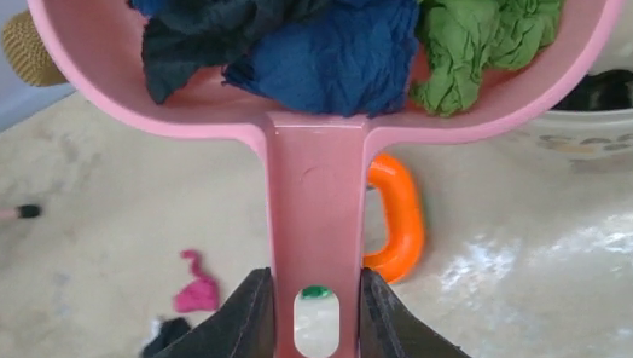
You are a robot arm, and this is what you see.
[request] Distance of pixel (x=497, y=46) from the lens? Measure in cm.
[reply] Around 13.9 centimeters.
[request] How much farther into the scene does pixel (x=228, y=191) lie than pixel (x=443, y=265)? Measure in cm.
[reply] Around 11.3 centimeters.
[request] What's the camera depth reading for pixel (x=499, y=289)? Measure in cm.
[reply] Around 46.0 centimeters.
